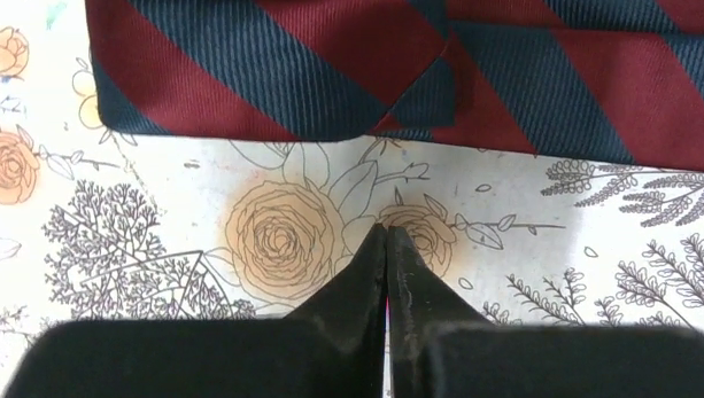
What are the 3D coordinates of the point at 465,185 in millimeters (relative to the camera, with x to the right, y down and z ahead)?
(34, -4, 145)

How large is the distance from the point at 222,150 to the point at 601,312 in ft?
0.41

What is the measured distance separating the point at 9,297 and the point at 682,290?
22.7cm

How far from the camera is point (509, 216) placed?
0.14 m

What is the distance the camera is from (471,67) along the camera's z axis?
130 millimetres

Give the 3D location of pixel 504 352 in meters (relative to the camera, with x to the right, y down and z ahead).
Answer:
(0.010, 0.010, 0.032)

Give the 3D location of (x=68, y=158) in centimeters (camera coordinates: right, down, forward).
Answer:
(-9.7, -1.4, 17.8)

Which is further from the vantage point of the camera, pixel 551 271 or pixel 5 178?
pixel 5 178

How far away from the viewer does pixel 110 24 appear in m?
0.12

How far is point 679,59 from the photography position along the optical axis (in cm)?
11.8

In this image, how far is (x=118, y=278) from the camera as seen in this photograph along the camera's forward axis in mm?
180

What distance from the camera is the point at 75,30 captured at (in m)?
0.17

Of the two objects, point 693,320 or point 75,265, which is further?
point 75,265

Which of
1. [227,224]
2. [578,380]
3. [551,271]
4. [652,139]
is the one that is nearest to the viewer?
[578,380]

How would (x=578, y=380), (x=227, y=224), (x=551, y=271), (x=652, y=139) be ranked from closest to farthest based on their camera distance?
(x=578, y=380)
(x=652, y=139)
(x=551, y=271)
(x=227, y=224)

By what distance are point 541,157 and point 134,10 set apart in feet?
0.36

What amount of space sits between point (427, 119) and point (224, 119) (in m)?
0.05

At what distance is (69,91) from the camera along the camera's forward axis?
174 millimetres

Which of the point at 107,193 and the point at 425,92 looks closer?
the point at 425,92

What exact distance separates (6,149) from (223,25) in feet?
0.40

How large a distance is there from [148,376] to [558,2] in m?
0.13

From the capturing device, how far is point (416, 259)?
0.11m

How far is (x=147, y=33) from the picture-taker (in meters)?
0.11
